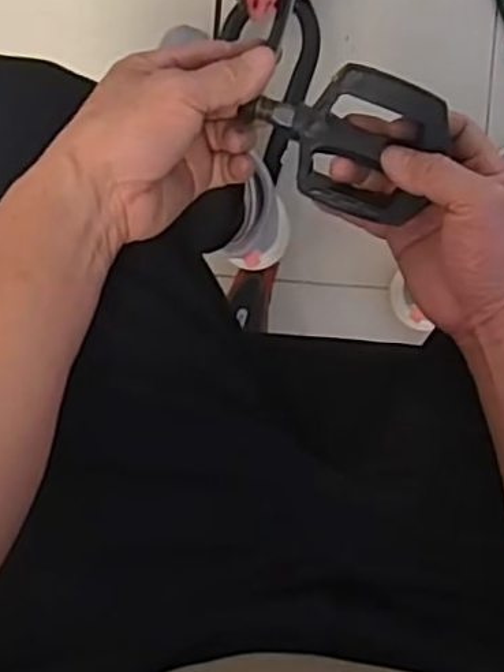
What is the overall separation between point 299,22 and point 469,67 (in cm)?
22.5

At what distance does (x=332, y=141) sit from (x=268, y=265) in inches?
19.19

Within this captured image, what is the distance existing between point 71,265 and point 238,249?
1.569ft

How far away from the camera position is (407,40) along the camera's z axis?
95.7cm

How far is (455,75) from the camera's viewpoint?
0.949 m

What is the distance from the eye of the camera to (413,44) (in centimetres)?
95.6

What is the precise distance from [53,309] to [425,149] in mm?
219

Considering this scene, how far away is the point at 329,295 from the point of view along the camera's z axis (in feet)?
3.109

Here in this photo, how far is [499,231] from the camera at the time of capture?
15.87 inches

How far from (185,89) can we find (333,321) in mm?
577

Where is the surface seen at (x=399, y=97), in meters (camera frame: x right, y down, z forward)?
(0.083, -0.133, 0.415)

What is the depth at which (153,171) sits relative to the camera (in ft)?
1.341

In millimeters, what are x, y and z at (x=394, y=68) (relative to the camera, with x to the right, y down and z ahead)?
(186, -348, 968)

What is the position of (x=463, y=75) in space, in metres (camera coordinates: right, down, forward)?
(0.272, -0.334, 0.945)

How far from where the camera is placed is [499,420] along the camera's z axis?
42.0 centimetres

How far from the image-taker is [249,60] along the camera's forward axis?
425 mm

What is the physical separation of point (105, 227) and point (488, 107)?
69.4 centimetres

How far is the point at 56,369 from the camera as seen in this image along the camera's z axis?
15.01 inches
